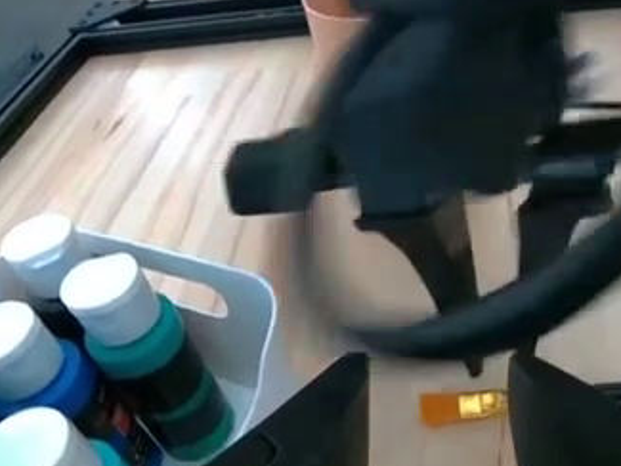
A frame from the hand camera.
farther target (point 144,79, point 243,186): Point 144,79
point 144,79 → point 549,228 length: 466mm
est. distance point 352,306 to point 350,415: 243mm
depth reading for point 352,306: 324mm
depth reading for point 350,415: 83mm
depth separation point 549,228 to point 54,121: 357mm
